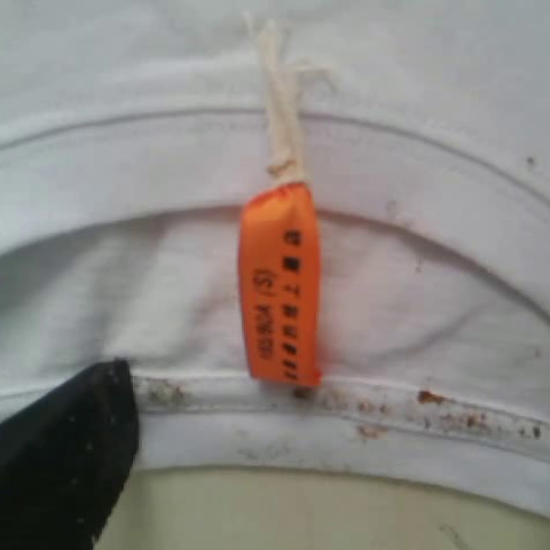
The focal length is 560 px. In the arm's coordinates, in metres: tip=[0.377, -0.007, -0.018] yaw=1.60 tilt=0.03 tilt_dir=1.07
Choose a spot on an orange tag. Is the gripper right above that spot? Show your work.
Orange tag: pixel (283, 288)
Spot straight below the gripper: (354, 375)
Error right in the image ≈ -0.014 m
Error up in the image ≈ 0.026 m
Image right, in the arm's axes = (cos(yaw), sin(yaw)) = (cos(1.60), sin(1.60)) = (-0.029, 1.000)
Image up, in the arm's axes = (-sin(yaw), cos(yaw)) = (-1.000, -0.029)
Move = error right * image right + error up * image up = -0.014 * (-0.029, 1.000) + 0.026 * (-1.000, -0.029) = (-0.026, -0.015) m
Target = tip + move = (0.377, -0.007) + (-0.026, -0.015) = (0.351, -0.022) m
Length of the move = sqrt((-0.026)^2 + (-0.015)^2) = 0.030 m
Lined up (within 0.02 m)? 0.030 >= 0.02, so no
